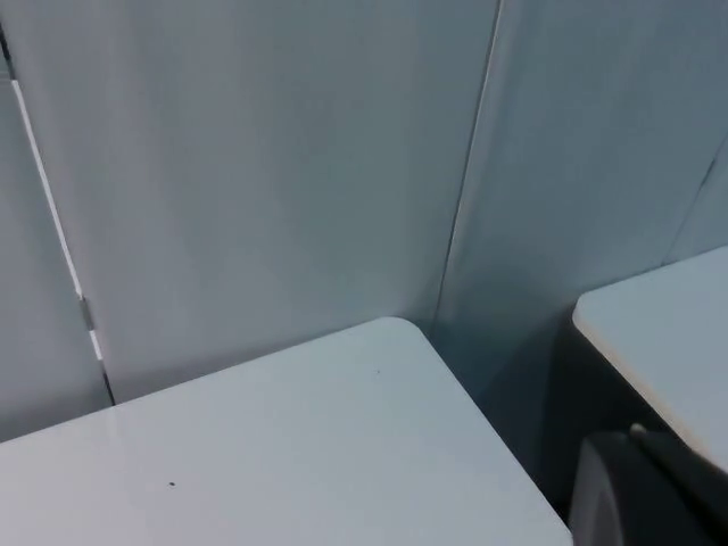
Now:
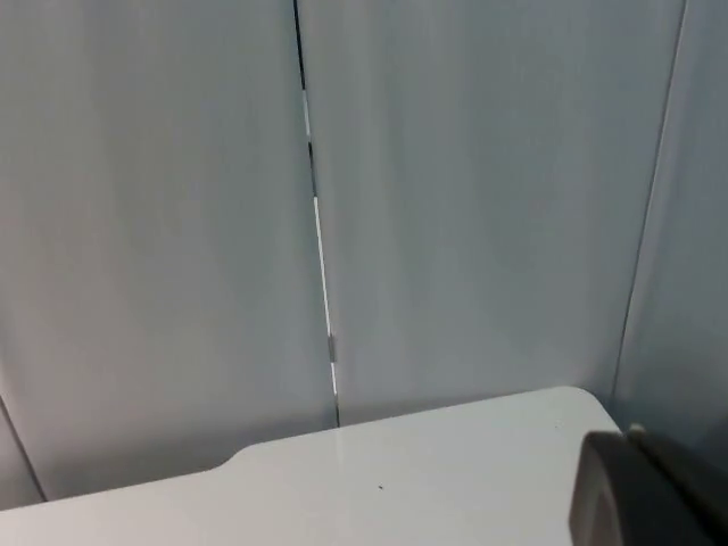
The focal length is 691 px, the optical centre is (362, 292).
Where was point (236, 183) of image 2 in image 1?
out of view
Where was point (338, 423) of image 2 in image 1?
[110, 397]
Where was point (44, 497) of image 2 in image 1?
out of view
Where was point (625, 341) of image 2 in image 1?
[448, 264]
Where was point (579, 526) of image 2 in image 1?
on the gripper
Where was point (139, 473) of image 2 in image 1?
out of view
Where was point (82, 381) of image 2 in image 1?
out of view
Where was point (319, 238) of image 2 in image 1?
[34, 173]
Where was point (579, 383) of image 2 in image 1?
[400, 312]
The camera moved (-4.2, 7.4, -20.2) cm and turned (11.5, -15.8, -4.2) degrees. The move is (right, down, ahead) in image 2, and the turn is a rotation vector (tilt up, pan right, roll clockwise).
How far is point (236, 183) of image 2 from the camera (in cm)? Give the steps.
In image 1: out of view, so can't triangulate
Depth: about 74.7 cm
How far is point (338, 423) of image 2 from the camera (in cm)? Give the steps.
In image 1: (110, 397)
Lens distortion: small
With the camera's turn undone = (110, 397) rotated by (-11.5, 15.8, 4.2) degrees = (292, 523)
Shift in y = 523 - 423 = 100 px
Pixels from centre = 523 - 292 = 231 px
Depth = (focal length * move down - pixels from centre * move ahead) / shift = (691 * 7.4 - 231 * (-20.2)) / 100 = (5113.4 - (-4666.2)) / 100 = 9779.6 / 100 = 97.8 cm
